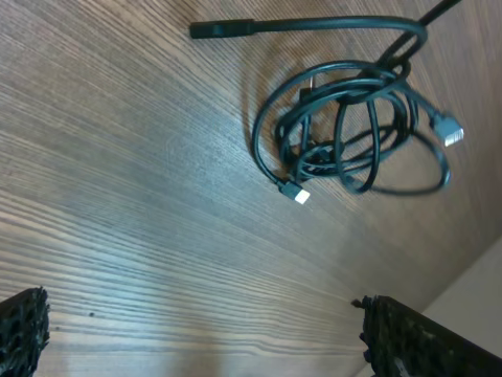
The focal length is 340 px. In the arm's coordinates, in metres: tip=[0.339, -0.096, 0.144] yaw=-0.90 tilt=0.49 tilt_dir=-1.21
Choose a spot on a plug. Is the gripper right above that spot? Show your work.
Plug: at (292, 190)
Spot straight below the gripper: (97, 114)
Offset right in the picture ~ 0.166 m
Offset up in the picture ~ -0.103 m
Picture right, in the arm's axes = (cos(yaw), sin(yaw)) = (cos(-0.90), sin(-0.90)) = (0.622, -0.783)
Picture up, in the arm's axes = (-sin(yaw), cos(yaw)) = (0.783, 0.622)
Move = offset right * picture right + offset up * picture up = 0.166 * (0.622, -0.783) + (-0.103) * (0.783, 0.622) = (0.023, -0.194) m
Goal = tip + move = (0.339, -0.096) + (0.023, -0.194) = (0.362, -0.290) m
Distance to move = sqrt(0.023**2 + (-0.194)**2) = 0.195 m
Lined up (within 0.02 m)? 0.195 >= 0.02, so no
